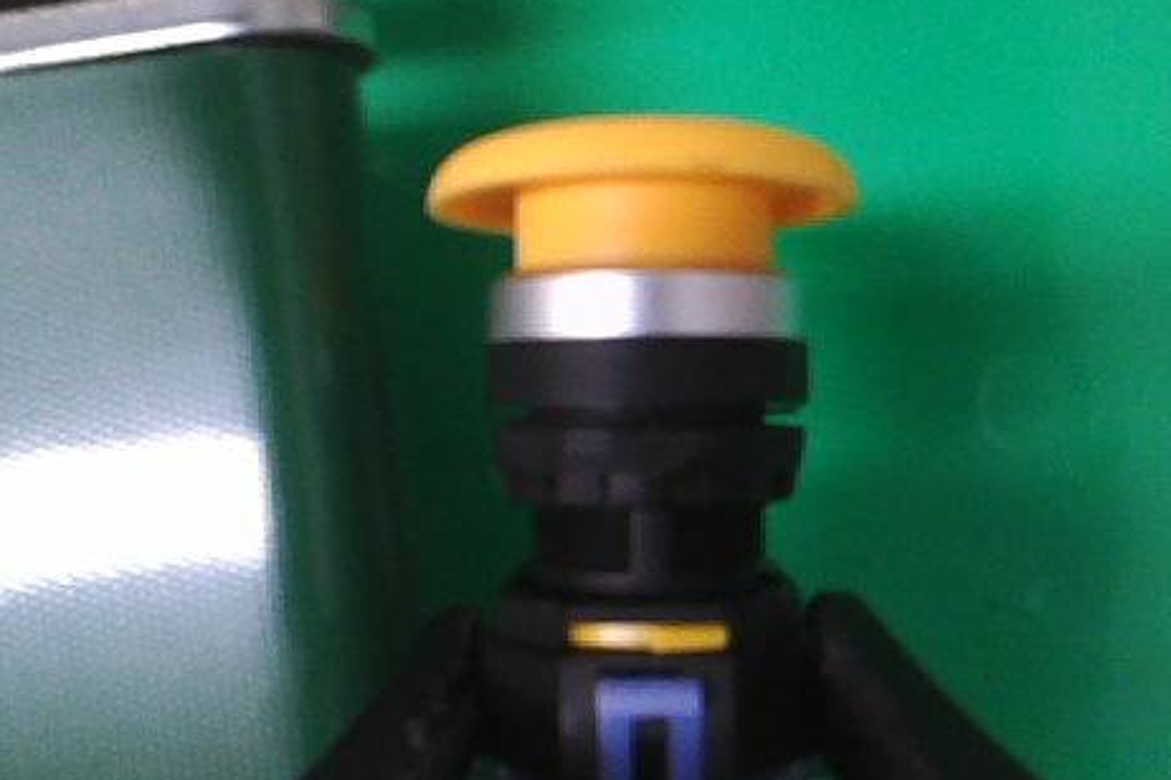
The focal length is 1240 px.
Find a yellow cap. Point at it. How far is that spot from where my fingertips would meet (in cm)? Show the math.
Where the fingertips would meet: pixel (667, 703), depth ≈ 11.7 cm
Yellow cap: pixel (589, 188), depth ≈ 10.1 cm
Forward = object depth - fingertip depth = 10.1 - 11.7 = -1.6 cm
Right of the fingertips ≈ -0.7 cm
Down from the fingertips ≈ -4.6 cm
Total distance = √(forward² + right² + down²) = √((-1.6)² + (-0.7)² + (-4.6)²) = 4.9 cm
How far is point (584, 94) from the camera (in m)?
0.196
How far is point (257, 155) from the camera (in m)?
0.131
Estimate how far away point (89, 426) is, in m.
0.128
